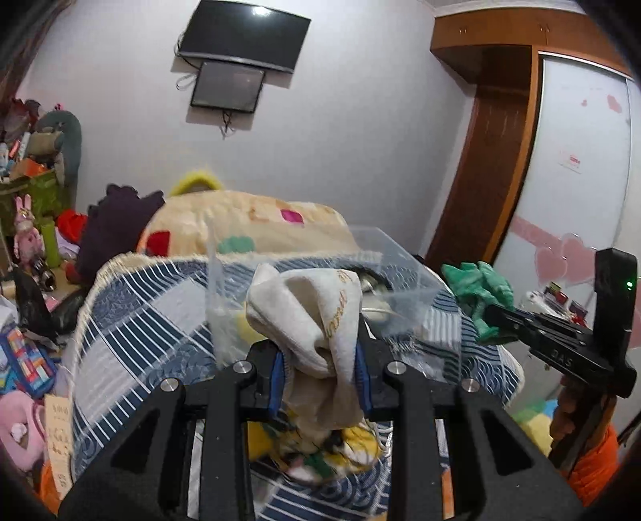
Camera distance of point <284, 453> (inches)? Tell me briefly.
Roughly 5.2 inches.
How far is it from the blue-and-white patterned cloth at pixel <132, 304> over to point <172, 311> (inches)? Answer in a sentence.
I get 2.2 inches.
